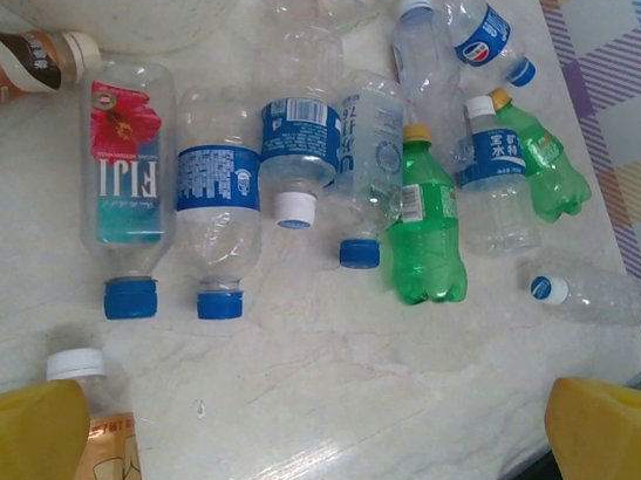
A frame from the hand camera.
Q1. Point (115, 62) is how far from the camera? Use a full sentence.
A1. Looking through the camera, point (115, 62) is about 12.9 inches away.

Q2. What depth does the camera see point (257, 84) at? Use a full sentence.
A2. The estimated depth of point (257, 84) from the camera is 14.9 inches.

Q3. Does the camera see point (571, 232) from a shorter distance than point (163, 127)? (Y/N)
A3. N.

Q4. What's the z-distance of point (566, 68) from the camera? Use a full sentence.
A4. Point (566, 68) has a depth from the camera of 28.1 inches.

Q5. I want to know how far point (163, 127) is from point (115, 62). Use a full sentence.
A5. In the real scene, point (163, 127) and point (115, 62) are separated by 3.4 inches, point to point.

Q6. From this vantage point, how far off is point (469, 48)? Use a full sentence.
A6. From the lens, point (469, 48) is about 19.5 inches away.

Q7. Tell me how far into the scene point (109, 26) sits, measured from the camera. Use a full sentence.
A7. The distance between the lens and point (109, 26) is 11.6 inches.

